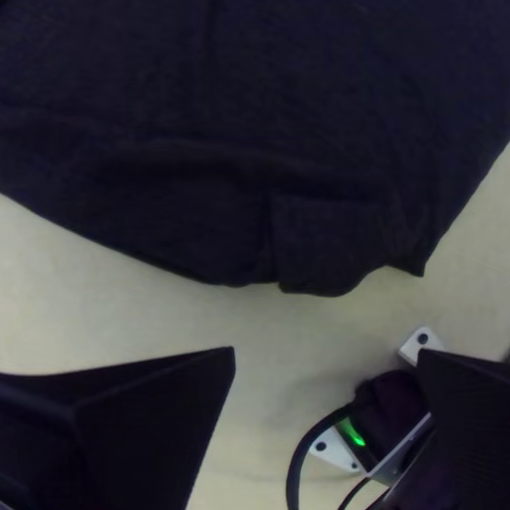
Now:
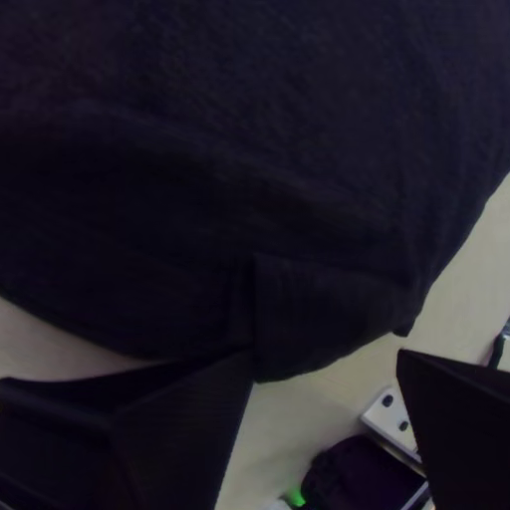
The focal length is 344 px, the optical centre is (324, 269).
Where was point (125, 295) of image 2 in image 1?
[197, 246]
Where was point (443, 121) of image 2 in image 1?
[427, 97]
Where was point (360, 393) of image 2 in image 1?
[394, 330]
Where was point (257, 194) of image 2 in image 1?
[275, 176]
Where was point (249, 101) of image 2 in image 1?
[260, 119]
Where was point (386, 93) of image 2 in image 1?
[366, 88]
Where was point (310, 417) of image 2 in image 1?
[347, 346]
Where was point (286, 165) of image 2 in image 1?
[293, 154]
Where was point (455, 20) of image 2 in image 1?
[425, 11]
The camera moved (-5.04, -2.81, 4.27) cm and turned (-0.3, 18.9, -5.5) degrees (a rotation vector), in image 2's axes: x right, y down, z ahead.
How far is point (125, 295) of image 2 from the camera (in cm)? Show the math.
Same point in image 1: (197, 246)
Lens distortion: too large to triangulate
Depth ≈ 8.9 cm
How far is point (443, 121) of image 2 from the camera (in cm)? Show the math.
Same point in image 1: (427, 97)
Lens distortion: too large to triangulate
Depth ≈ 15.6 cm
